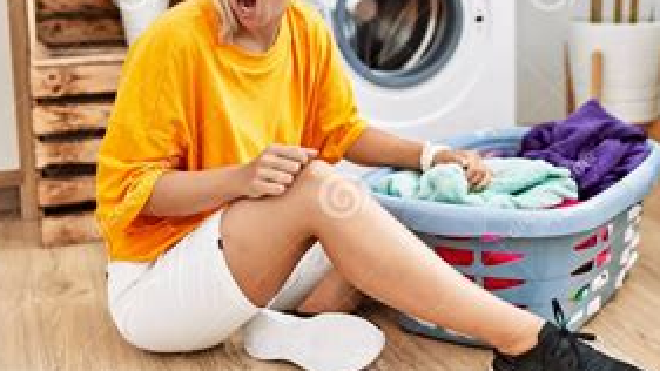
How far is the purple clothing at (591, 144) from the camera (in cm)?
216.0
